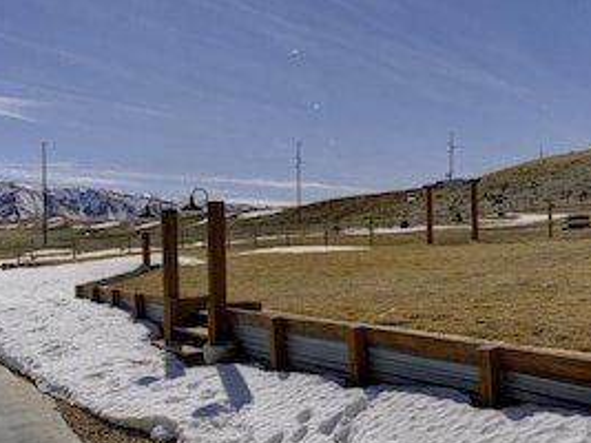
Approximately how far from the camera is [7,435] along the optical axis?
608cm

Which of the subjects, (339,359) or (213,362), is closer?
(339,359)

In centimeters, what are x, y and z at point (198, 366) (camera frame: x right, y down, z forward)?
(-108, 168, 728)

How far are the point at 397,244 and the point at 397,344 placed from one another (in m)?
16.6

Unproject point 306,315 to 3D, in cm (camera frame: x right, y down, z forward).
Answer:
(15, 109, 713)

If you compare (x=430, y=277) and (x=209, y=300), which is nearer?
(x=209, y=300)

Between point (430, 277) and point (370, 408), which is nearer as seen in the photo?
point (370, 408)

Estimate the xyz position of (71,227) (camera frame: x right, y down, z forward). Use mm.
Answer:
(-22504, 837, 67831)

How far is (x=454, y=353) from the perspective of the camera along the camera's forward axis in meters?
4.69

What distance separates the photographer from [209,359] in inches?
284

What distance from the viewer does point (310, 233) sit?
36915mm

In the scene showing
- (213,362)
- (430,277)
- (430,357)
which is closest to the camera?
(430,357)

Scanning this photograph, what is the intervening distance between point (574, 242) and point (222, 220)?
1057 centimetres

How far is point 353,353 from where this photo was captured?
5.46m

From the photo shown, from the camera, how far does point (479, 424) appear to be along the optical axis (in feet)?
13.4

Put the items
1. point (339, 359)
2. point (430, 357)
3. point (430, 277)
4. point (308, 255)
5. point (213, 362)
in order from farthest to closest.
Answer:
point (308, 255) > point (430, 277) > point (213, 362) > point (339, 359) > point (430, 357)

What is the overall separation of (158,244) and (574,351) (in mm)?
27711

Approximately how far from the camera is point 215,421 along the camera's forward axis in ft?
18.7

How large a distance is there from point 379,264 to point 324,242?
12479 millimetres

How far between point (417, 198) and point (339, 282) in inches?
1421

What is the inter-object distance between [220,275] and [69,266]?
13.5m

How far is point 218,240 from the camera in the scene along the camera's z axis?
24.6 feet

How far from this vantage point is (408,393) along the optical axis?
16.1 feet
